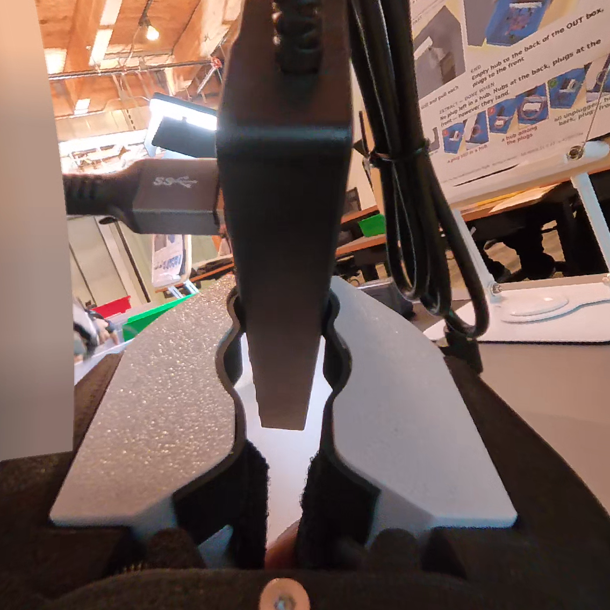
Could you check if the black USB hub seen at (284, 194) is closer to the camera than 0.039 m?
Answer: no
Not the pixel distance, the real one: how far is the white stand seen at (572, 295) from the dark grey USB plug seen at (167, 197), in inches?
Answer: That's roughly 18.0 in.
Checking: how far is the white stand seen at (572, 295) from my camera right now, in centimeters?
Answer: It's about 50.5 cm away.
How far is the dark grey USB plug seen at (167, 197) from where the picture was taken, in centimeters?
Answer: About 26.8 cm.
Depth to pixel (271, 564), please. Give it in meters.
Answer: It's 0.234 m away.
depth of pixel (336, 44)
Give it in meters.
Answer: Estimated at 0.074 m.
